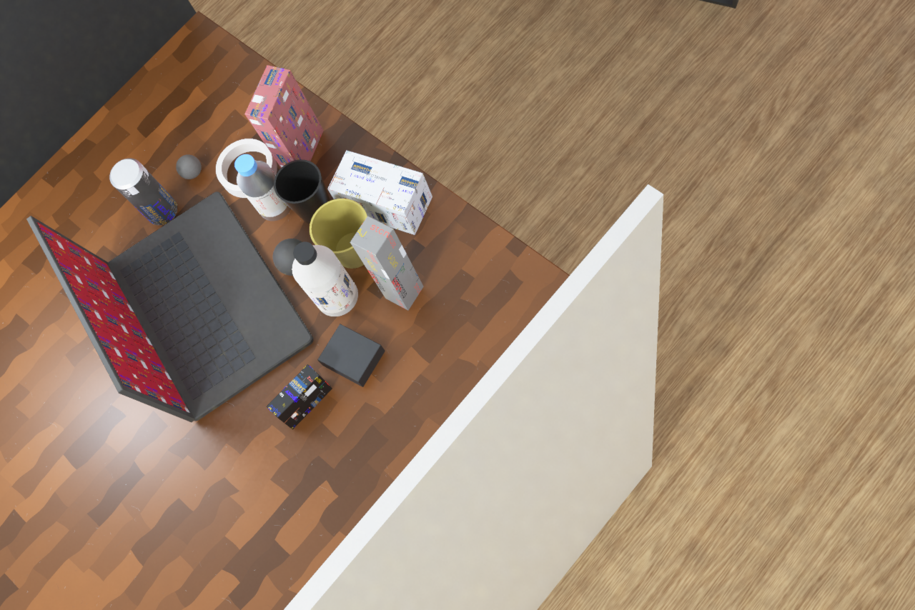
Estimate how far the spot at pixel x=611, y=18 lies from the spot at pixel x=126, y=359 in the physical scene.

The distance is about 5.9 feet.

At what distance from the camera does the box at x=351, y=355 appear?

The depth is 4.9 feet.

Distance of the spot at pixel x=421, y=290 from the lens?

It's about 5.0 feet away.

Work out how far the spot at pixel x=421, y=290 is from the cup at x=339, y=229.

I'd say 0.5 feet.

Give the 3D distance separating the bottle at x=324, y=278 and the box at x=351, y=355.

They're about 0.4 feet apart.

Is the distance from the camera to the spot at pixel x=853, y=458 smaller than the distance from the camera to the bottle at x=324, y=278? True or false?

False.

